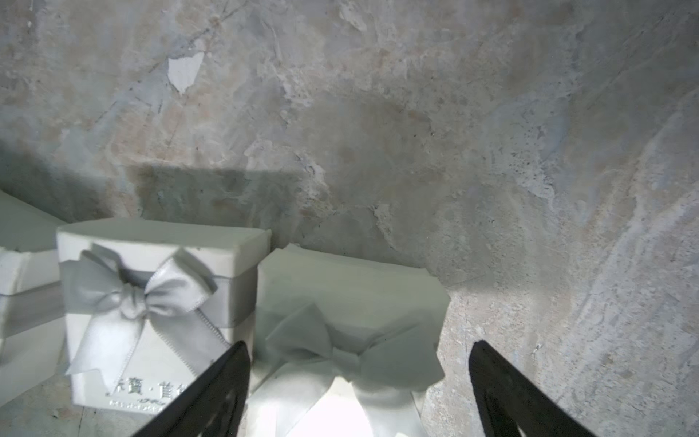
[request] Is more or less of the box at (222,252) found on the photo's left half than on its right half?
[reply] More
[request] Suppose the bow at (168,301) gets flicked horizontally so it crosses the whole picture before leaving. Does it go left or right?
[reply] Right
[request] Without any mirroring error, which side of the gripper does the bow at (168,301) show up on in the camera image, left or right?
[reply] Left
